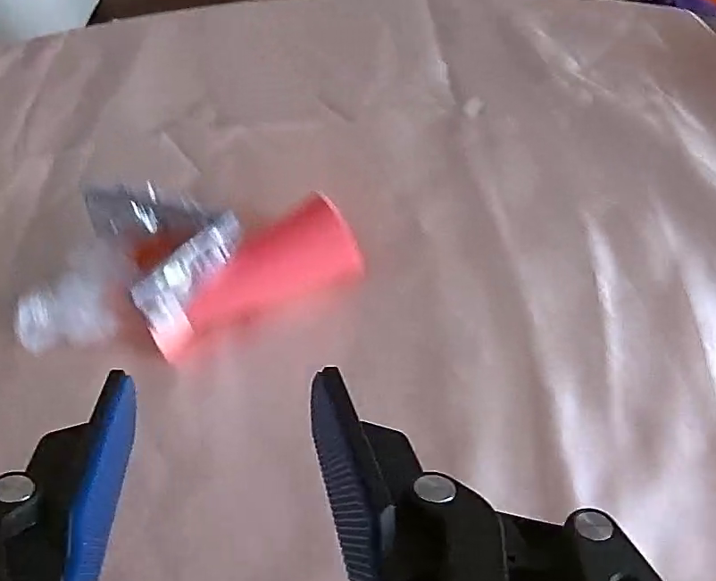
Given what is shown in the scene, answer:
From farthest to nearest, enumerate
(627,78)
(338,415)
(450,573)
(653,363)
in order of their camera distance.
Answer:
(627,78), (653,363), (338,415), (450,573)

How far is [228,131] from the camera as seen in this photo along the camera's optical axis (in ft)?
0.958

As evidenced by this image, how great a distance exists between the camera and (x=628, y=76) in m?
0.313

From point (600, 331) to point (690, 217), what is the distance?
94mm

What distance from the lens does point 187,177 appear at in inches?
10.78

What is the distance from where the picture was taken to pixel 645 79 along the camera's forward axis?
0.310 meters

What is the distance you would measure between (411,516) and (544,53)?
0.328m

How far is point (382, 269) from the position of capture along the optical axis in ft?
0.793

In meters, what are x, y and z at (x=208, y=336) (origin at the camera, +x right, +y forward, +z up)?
(-0.062, 0.224, -0.020)

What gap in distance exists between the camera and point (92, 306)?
8.11 inches

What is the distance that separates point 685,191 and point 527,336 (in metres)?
0.136

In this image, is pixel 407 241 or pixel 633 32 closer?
pixel 407 241

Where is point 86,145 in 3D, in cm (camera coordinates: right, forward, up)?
(-15.9, 29.0, 8.7)

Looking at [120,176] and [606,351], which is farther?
[120,176]

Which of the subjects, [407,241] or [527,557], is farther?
[407,241]

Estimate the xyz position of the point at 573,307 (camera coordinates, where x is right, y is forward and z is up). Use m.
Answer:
(0.096, 0.229, -0.008)

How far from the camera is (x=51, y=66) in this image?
0.342 metres

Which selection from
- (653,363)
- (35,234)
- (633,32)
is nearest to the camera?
(653,363)

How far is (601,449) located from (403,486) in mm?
145

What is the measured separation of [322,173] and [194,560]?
18.9cm

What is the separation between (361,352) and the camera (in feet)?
0.724

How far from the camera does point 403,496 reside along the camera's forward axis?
83mm
